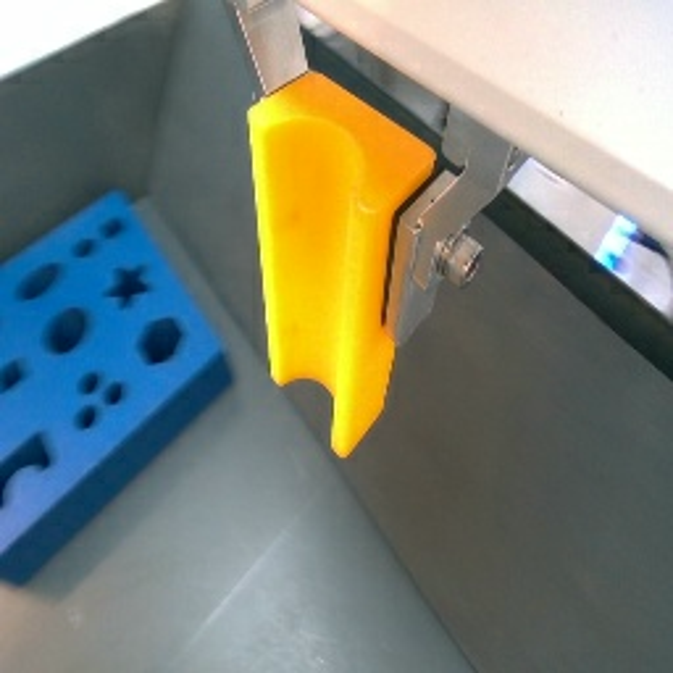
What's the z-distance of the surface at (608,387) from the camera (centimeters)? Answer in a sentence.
The surface at (608,387) lies at roughly 25.7 cm from the camera.
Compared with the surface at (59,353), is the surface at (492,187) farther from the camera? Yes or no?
no
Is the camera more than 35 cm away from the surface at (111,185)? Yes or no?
yes
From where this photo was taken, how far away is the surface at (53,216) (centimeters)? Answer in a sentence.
The picture puts the surface at (53,216) at a depth of 49.3 cm.
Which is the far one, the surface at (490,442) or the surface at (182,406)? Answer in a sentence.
As for the surface at (490,442) and the surface at (182,406), the farther away is the surface at (182,406).
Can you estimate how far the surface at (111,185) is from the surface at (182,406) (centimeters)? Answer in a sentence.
From the surface at (182,406) to the surface at (111,185) it is 27.3 cm.
